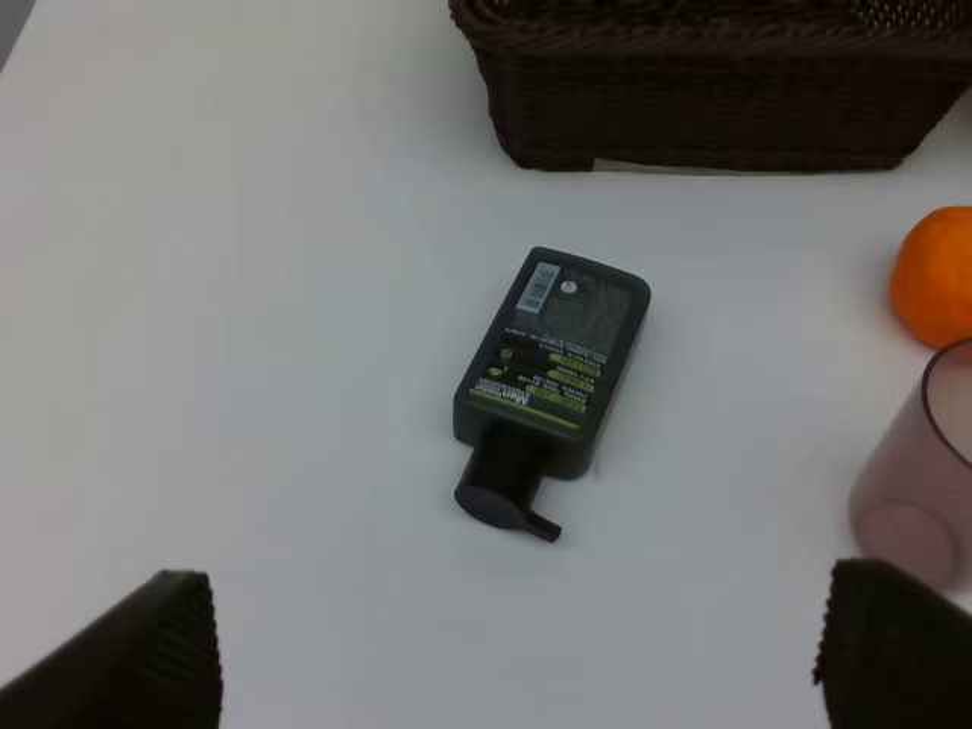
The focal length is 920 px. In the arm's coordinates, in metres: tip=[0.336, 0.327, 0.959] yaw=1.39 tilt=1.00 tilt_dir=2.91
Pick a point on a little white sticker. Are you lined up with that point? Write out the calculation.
Little white sticker: pixel (539, 287)
Where the gripper would land if lowered straight down: below the picture
Gap right in the picture ≈ 0.038 m
Gap up in the picture ≈ 0.236 m
Picture right, in the arm's axes = (cos(yaw), sin(yaw)) = (cos(1.39), sin(1.39)) = (0.180, 0.984)
Picture up, in the arm's axes = (-sin(yaw), cos(yaw)) = (-0.984, 0.180)
Move = gap right × picture right + gap up × picture up = 0.038 × (0.180, 0.984) + 0.236 × (-0.984, 0.180) = (-0.225, 0.080) m
New position = tip + move = (0.336, 0.327) + (-0.225, 0.080) = (0.111, 0.407) m
Length of the move = √((-0.225)² + 0.080²) = 0.239 m
Lined up (within 0.02 m)? 0.239 ≥ 0.02, so no
